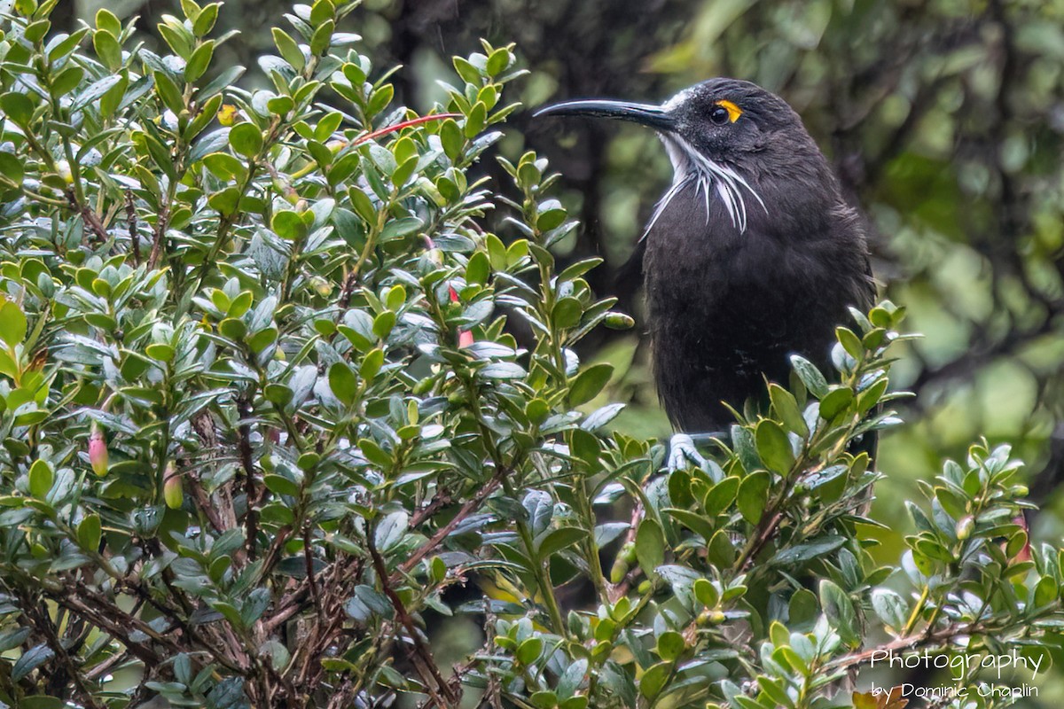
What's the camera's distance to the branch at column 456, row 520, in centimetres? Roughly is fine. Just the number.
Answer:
55
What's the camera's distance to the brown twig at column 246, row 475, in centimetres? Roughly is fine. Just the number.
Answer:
54
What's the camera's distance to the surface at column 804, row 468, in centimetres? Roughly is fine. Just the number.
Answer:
56
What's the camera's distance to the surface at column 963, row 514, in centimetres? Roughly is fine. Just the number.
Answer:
57
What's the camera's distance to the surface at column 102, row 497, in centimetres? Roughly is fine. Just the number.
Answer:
54
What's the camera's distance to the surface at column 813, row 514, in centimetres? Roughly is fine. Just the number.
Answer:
58
